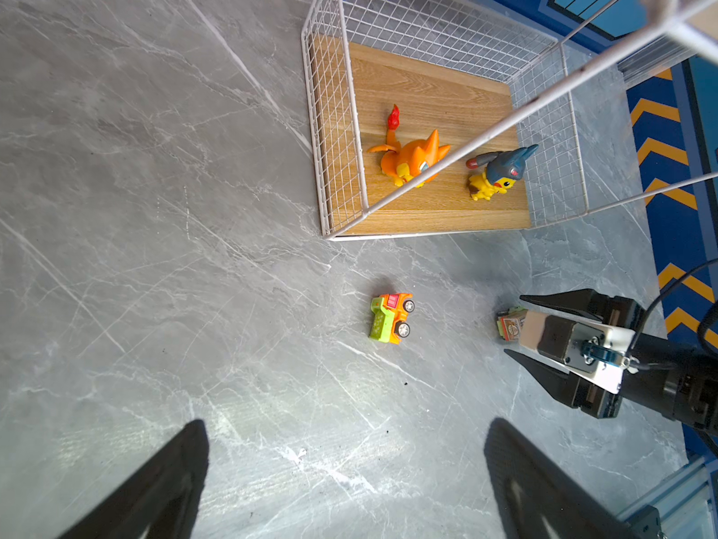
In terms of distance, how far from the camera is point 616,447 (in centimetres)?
47.0

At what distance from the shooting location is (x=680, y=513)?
0.531 meters

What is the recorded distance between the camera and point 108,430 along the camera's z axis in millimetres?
202

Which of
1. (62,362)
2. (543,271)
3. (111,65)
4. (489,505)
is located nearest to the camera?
(62,362)

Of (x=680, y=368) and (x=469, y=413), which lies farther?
(x=469, y=413)

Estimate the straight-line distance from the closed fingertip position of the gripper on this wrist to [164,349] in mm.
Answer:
190

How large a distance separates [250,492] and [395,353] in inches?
6.53

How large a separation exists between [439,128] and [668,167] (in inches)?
23.36

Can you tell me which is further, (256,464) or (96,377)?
(256,464)

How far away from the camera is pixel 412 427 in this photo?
1.023 ft

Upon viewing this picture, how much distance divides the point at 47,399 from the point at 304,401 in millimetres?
173

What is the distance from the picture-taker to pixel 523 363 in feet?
1.101

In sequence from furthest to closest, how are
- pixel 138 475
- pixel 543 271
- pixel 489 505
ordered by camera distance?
pixel 543 271 > pixel 489 505 > pixel 138 475

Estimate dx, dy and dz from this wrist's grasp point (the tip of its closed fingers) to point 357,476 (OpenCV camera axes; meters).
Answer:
(0.002, 0.128, 0.185)

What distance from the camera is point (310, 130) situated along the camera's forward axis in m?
0.294

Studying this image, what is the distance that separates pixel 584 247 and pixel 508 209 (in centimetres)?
19.5

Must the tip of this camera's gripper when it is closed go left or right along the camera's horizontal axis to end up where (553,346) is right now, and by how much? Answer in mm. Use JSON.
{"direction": "right", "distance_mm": 150}

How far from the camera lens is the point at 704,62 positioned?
580mm

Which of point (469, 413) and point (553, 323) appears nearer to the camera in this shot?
point (553, 323)

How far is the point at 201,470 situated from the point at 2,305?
8.10 inches

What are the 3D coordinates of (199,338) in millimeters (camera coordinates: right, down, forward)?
(-125, 50, 232)

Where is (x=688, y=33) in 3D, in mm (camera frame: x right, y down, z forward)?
(89, -59, 83)

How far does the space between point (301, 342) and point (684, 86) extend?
33.74 inches

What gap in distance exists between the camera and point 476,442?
348 mm

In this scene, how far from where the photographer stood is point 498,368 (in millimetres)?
375

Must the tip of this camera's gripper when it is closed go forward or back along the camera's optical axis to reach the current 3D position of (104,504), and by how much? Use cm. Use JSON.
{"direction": "back", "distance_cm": 3.2}

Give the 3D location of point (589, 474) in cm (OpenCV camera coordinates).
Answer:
(32.0, 26.5, 43.4)
